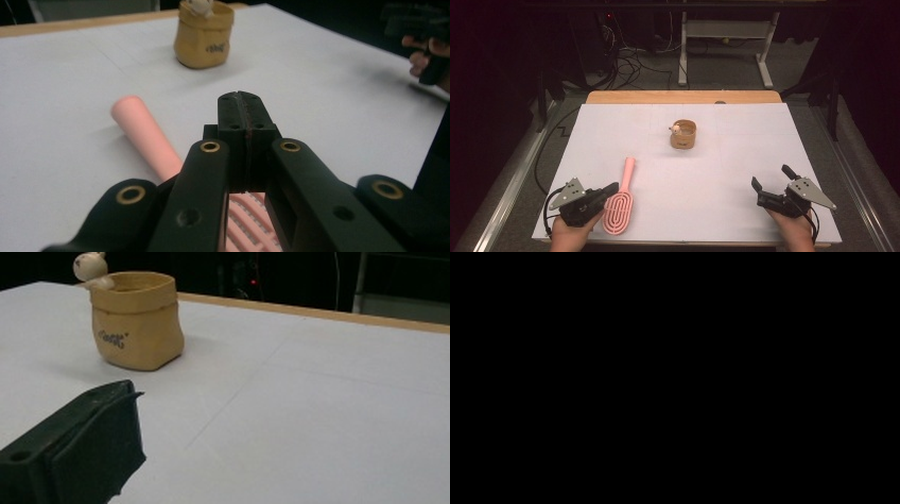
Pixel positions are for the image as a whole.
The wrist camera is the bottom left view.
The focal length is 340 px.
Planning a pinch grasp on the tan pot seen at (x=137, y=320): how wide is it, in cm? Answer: 8cm.
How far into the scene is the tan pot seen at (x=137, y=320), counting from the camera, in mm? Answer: 288mm.
